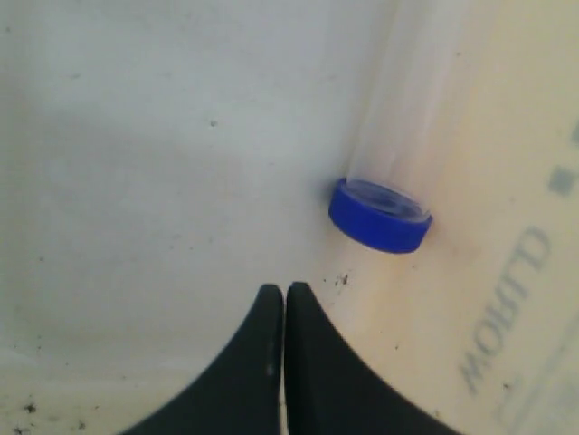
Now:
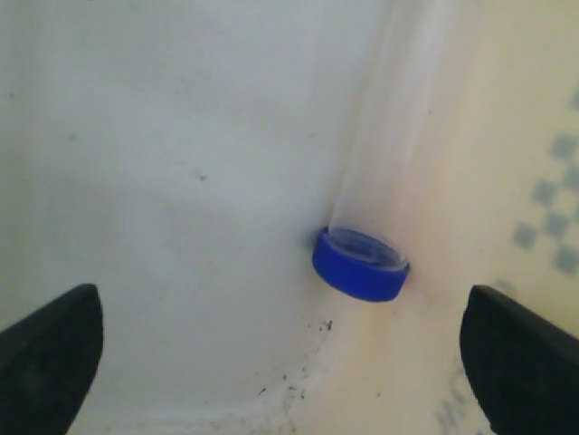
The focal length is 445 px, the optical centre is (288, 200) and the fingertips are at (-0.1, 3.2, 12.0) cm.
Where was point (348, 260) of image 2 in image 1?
[368, 210]
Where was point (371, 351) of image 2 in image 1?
[389, 304]
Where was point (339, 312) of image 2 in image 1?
[357, 264]
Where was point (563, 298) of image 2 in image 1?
out of view
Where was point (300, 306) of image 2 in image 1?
[316, 258]
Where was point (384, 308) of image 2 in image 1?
[403, 261]
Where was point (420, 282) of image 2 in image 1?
[443, 234]
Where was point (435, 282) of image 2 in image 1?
[459, 233]
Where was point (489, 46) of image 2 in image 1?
out of view
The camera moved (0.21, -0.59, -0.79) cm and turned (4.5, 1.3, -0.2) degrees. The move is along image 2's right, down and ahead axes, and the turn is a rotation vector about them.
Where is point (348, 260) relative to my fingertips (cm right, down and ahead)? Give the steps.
Match in image 1: (368, 210)
Lens distortion: small
Without the rotation = (368, 210) rotated by (-4.5, -1.3, 0.2) degrees = (358, 245)
Shift in y = 245 − 260 = -15 px
Pixels from centre = 245 − 200 = 45 px
Depth = (focal length × move down − pixels from centre × move ahead) ÷ shift = (445 × (-0.59) − 45 × (-0.79)) ÷ (-15) = (-262.55 − (-35.55)) ÷ (-15) = -227 ÷ (-15) = 15.1 cm
Right of the camera = (x − centre x) × depth ÷ focal length = (348 − 288) × 15.1 ÷ 445 = 2.0 cm
Down from the camera = (y − centre y) × depth ÷ focal length = (260 − 200) × 15.1 ÷ 445 = 2.0 cm
From the fingertips = (right, down, depth) − fingertips = (2.0, 2.0, 15.1) − (-0.1, 3.2, 12.0) = (2.1, -1.2, 3.1) cm
Between the fingers? no
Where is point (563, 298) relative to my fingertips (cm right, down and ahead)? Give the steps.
Match in image 1: out of view, so can't triangulate
Depth by eye ≈ 11.7 cm
Right of the camera = (x − centre x) × depth ÷ focal length = (563 − 288) × 11.7 ÷ 445 = 7.2 cm
Down from the camera = (y − centre y) × depth ÷ focal length = (298 − 200) × 11.7 ÷ 445 = 2.6 cm
From the fingertips = (right, down, depth) − fingertips = (7.2, 2.6, 11.7) − (-0.1, 3.2, 12.0) = (7.3, -0.6, -0.3) cm
Between the fingers? no
